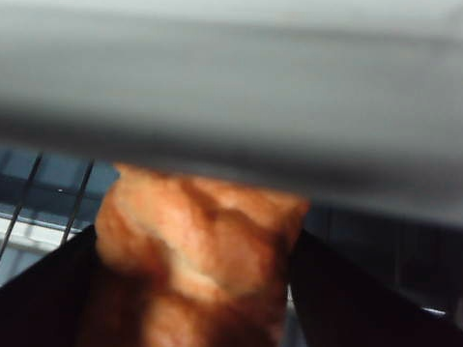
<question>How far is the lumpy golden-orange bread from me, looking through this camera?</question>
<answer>9.3 centimeters</answer>
